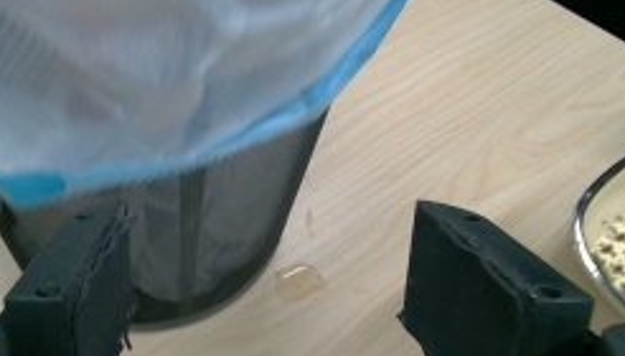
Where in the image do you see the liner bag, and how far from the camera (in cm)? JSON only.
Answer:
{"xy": [72, 41], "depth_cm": 12.9}

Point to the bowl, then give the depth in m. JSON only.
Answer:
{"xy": [605, 181], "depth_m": 0.291}

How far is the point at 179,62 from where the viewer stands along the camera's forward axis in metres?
0.144

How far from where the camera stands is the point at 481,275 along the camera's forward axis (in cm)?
8.7

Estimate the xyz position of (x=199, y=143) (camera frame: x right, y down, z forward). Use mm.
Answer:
(-34, -10, 165)

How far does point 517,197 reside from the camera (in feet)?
1.476

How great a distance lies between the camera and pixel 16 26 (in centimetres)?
12.3

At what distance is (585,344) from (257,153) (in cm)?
17.9

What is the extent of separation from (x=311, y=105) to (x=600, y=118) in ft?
1.425

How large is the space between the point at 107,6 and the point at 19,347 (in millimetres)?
88

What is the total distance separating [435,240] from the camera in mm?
100

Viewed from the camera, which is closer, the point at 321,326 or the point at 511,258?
the point at 511,258

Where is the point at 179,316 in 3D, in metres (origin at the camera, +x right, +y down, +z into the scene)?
(-0.079, 0.082, 0.317)

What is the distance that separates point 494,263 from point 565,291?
1.0cm

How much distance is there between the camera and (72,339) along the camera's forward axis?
0.068 metres

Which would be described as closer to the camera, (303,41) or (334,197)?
(303,41)

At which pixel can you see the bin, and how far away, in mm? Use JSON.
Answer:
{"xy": [222, 227], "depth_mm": 264}

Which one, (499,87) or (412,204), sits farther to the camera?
(499,87)

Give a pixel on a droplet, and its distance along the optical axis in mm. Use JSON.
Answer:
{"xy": [298, 280], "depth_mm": 362}

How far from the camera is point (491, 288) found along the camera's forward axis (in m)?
0.085

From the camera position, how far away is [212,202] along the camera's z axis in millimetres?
244
